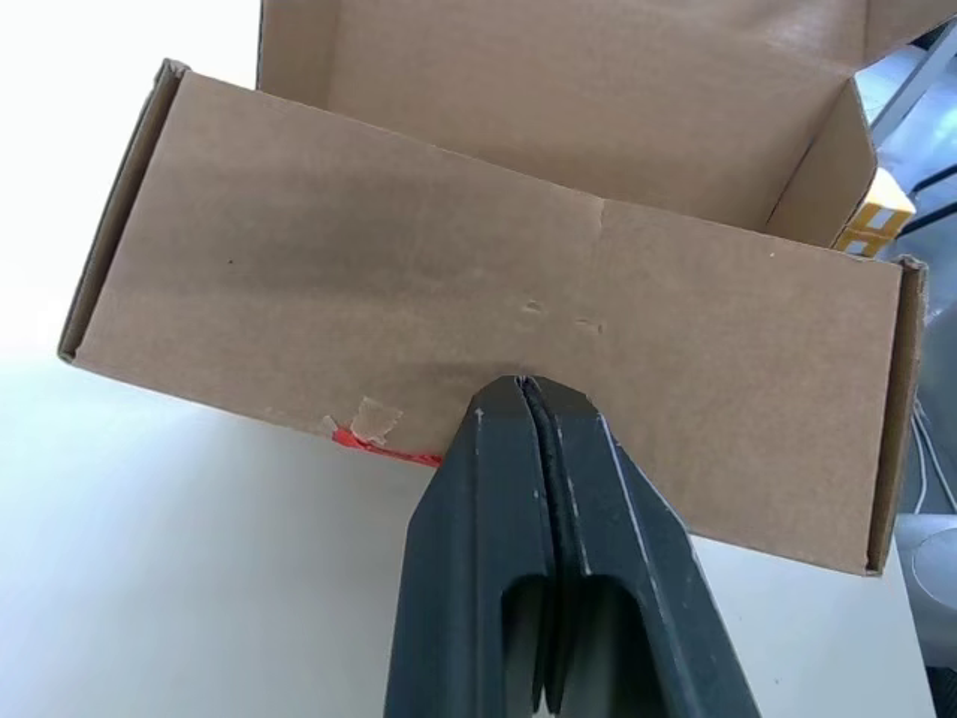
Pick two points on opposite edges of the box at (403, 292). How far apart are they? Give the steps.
Real size ≈ 13.9 cm
Edge pixels: (105, 210), (905, 431)
Apparent size = sqrt((905 - 105)^2 + (431 - 210)^2) = 830 px
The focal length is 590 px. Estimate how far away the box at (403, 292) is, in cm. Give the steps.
Depth = focal length * real size / apparent size = 590 * 13.9 / 830 = 9.9 cm
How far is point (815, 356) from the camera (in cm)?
10.1
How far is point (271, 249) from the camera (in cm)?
10.1
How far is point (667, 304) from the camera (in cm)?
10.2
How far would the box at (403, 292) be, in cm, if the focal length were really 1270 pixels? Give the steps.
Depth = focal length * real size / apparent size = 1270 * 13.9 / 830 = 21.3 cm
